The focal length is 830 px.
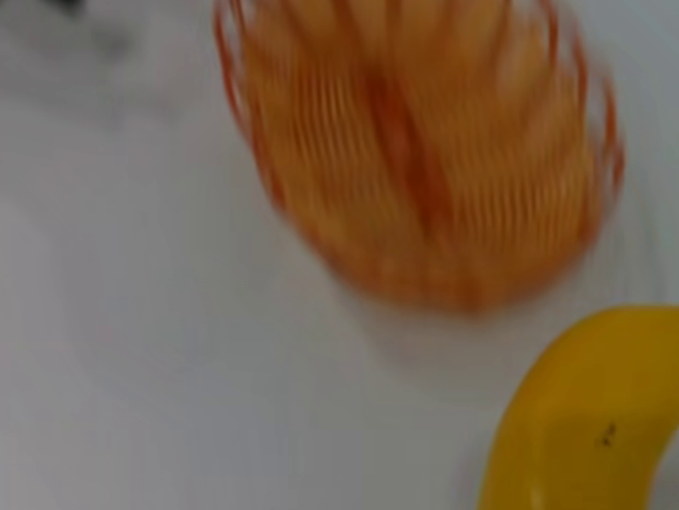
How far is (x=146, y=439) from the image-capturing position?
27.1 centimetres

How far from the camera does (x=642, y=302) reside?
28.7 cm

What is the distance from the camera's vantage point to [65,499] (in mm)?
262

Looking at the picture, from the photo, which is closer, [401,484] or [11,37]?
[401,484]

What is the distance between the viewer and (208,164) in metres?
0.325

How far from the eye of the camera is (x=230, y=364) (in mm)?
282

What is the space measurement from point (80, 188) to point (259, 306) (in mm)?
88

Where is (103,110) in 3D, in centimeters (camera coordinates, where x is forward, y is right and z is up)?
(34.2, -9.5, 5.8)

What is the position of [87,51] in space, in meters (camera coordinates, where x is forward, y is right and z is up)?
(0.359, -0.107, 0.086)

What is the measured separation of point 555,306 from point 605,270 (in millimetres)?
24

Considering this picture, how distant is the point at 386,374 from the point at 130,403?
0.084 meters

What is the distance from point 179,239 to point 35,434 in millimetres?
82

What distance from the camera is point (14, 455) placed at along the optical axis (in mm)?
270

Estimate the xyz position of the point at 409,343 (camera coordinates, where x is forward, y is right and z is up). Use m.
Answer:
(0.283, 0.024, -0.030)

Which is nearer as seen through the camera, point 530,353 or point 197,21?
point 530,353

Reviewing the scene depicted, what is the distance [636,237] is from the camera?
0.984 feet

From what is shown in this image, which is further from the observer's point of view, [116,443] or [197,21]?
[197,21]

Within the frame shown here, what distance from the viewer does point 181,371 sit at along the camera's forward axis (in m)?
0.282

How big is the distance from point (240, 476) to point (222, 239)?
8.8 centimetres

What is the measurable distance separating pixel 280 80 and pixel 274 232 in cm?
6.0

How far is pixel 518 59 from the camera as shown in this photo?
31.8 centimetres
